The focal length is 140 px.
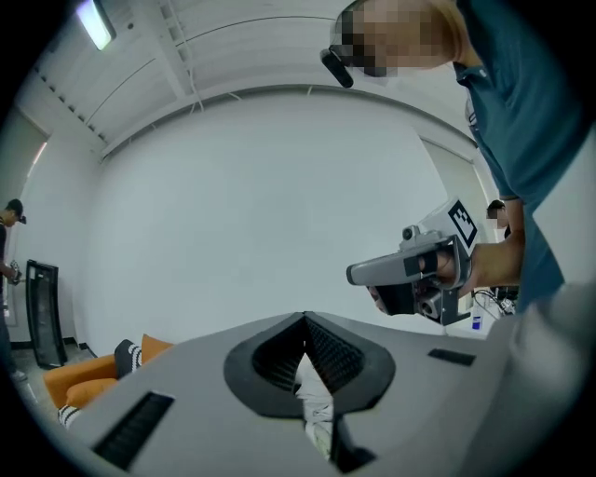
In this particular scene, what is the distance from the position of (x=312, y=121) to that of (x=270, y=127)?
0.29 m

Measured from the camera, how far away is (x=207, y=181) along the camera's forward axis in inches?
27.73

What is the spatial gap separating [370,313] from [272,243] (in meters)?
0.54

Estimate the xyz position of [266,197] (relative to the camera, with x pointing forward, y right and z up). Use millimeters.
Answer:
(671, -160, 211)

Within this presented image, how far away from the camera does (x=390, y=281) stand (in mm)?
130

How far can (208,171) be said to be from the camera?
72.0 centimetres

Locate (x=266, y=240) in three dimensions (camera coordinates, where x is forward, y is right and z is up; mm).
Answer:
(620, -145, -6)

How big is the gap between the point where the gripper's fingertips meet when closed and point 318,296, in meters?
0.50

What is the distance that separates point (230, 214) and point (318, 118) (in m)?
0.90

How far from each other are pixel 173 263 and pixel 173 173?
63.2 cm

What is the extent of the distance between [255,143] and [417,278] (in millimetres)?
988

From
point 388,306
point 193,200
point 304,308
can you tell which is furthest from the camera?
point 193,200

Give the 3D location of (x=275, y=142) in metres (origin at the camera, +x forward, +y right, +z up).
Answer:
(0.760, -0.148, 0.602)

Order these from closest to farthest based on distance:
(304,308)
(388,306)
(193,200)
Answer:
(388,306), (304,308), (193,200)

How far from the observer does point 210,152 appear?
758 millimetres

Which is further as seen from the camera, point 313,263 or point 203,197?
point 203,197

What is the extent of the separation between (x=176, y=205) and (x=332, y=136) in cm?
106.0

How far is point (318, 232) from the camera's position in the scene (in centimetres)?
62.6

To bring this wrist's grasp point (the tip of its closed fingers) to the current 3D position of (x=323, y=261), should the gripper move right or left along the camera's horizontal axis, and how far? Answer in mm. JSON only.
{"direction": "right", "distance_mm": 97}

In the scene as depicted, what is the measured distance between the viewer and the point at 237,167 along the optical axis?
719 mm

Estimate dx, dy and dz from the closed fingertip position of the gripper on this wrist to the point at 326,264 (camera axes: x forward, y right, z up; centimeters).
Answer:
(48.5, 10.9, -5.3)

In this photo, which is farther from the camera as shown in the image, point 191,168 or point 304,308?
point 191,168

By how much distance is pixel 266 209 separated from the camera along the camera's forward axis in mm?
656

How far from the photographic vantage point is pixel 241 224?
64.1 centimetres

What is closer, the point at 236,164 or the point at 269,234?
the point at 269,234

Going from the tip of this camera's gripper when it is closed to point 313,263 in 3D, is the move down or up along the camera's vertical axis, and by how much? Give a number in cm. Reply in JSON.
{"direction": "down", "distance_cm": 4.8}

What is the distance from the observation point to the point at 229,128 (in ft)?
2.66
